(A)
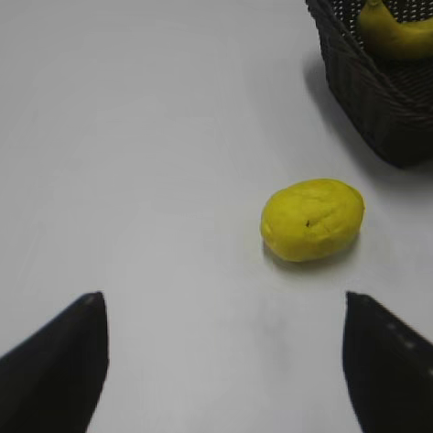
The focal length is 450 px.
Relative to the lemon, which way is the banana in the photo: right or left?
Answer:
right
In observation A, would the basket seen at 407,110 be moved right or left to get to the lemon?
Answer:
left
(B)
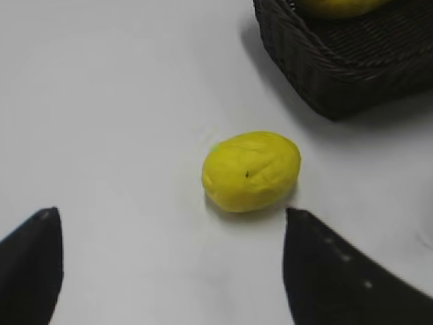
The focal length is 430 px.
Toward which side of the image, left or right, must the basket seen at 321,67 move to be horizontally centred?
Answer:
left
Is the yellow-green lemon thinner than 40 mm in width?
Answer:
no
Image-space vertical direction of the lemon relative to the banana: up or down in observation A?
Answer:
down
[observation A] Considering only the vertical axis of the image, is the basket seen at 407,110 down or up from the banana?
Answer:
down
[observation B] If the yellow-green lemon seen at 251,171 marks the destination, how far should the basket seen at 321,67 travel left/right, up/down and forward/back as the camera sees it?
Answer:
left: 59 mm, down: 82 mm, back: 16 mm
